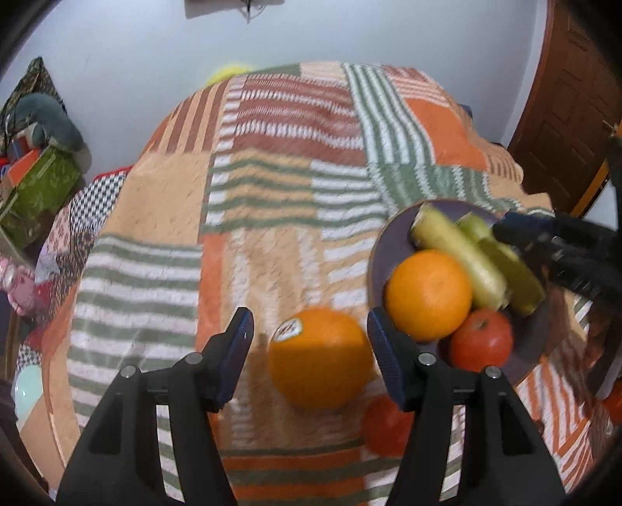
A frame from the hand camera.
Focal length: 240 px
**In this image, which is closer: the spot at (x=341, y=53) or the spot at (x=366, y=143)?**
The spot at (x=366, y=143)

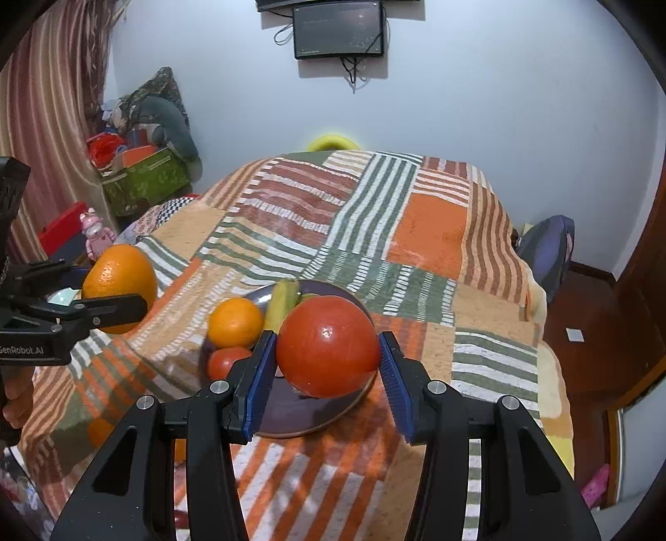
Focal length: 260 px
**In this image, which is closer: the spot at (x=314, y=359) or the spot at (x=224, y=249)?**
The spot at (x=314, y=359)

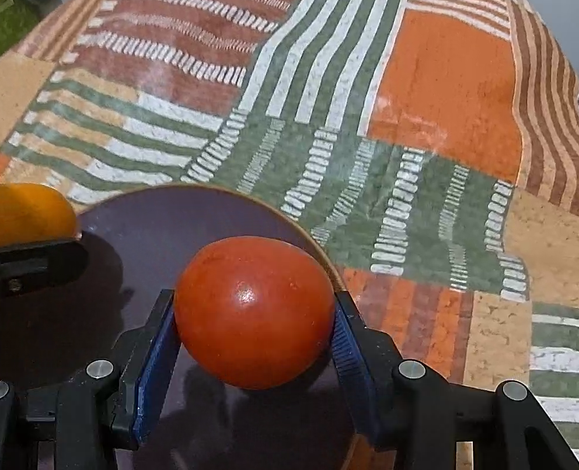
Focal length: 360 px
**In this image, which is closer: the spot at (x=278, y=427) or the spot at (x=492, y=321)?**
The spot at (x=278, y=427)

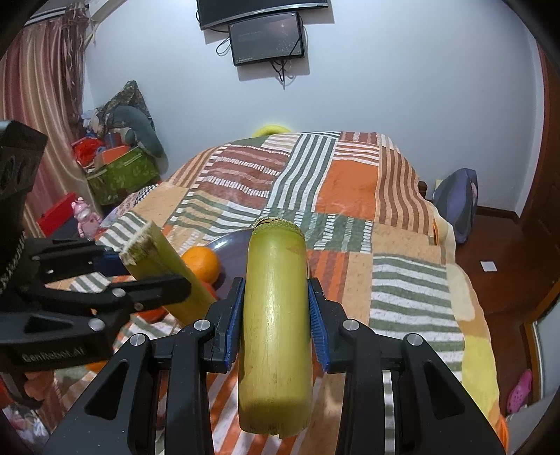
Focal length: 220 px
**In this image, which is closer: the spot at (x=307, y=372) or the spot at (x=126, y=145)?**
The spot at (x=307, y=372)

